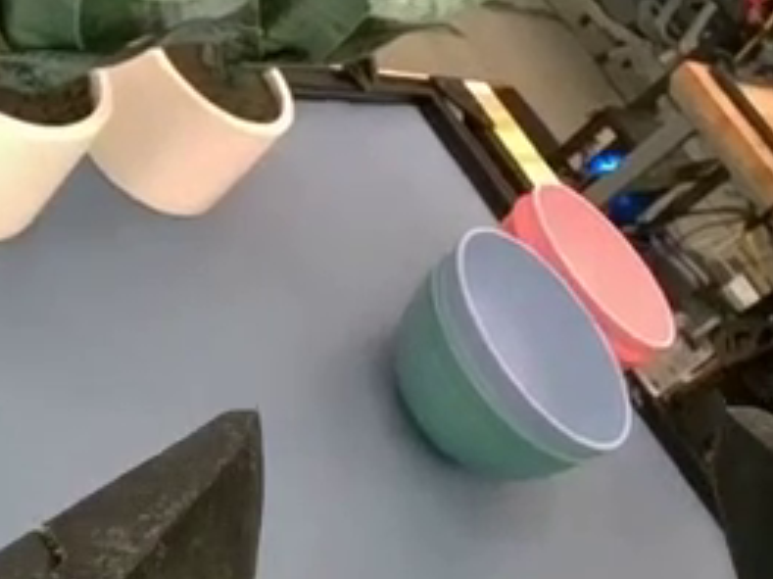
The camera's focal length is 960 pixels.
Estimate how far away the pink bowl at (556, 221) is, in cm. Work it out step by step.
True size ≈ 15.0 cm
Edge pixels: (530, 194), (665, 349)
Size in the image = √((665 − 530)² + (349 − 194)²) = 206 px
Distance = focal length × true size / size in the image = 960 × 15.0 / 206 = 69.9 cm
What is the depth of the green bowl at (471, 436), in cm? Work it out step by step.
True size ≈ 11.5 cm
Edge pixels: (404, 312), (517, 477)
Size in the image = √((517 − 404)² + (477 − 312)²) = 200 px
Distance = focal length × true size / size in the image = 960 × 11.5 / 200 = 55.2 cm
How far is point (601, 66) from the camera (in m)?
4.45
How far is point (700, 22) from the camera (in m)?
3.94
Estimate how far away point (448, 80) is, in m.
0.92
